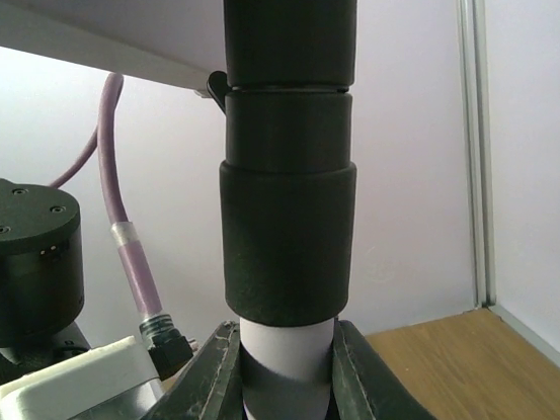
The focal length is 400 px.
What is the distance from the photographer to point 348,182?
72 millimetres

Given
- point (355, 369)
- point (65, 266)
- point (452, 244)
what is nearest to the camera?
point (355, 369)

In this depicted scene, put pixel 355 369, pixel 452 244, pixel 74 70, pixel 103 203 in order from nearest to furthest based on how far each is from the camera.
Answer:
1. pixel 355 369
2. pixel 74 70
3. pixel 103 203
4. pixel 452 244

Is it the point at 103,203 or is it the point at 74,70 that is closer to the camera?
the point at 74,70

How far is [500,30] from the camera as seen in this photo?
567 millimetres

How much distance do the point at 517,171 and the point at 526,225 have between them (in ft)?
0.28

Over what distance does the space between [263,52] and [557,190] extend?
59.5cm

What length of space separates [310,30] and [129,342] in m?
0.11

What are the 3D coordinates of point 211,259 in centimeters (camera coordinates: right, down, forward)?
(-12.0, 8.6, 69.3)

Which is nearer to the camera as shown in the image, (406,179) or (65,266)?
(65,266)

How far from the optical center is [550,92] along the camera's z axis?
501mm

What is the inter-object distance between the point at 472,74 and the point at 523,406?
19.27 inches

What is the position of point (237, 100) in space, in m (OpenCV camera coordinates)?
(-0.007, -0.019, 0.067)

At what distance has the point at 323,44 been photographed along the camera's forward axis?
6.3 centimetres

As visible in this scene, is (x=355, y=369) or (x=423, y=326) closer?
(x=355, y=369)

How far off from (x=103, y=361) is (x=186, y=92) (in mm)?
554

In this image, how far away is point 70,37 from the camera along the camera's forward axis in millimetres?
80

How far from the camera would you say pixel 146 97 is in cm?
61.2

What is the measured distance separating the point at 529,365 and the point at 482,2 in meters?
0.54

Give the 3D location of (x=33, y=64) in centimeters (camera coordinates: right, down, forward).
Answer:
(-36.5, -21.6, 58.3)

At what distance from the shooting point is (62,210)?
0.19 meters

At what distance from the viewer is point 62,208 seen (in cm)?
18.9

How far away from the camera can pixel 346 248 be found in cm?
7.7
